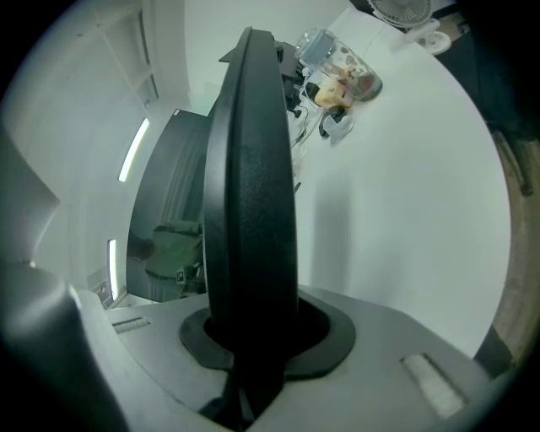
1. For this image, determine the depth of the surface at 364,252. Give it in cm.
Approx. 16.3 cm.
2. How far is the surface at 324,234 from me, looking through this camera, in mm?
Approx. 251 mm.
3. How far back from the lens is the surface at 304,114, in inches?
Approx. 16.6 in.
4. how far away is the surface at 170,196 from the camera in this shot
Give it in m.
Approx. 0.306 m.
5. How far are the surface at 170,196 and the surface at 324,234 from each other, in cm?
Approx. 41.0 cm.
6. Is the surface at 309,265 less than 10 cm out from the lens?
No.
